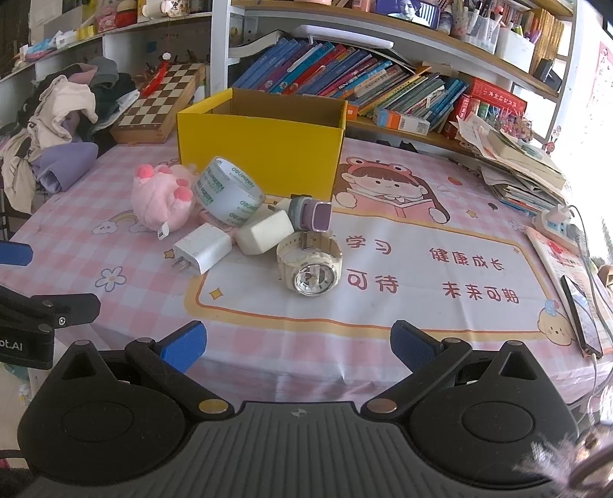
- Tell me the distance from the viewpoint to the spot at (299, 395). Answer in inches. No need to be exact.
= 9
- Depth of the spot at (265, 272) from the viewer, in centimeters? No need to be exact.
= 31
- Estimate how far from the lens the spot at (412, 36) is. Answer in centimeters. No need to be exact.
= 54
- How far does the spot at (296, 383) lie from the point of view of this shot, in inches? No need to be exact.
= 9
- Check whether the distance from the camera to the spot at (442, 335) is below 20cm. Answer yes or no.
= no
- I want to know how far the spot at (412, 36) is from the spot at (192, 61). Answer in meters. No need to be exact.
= 0.59
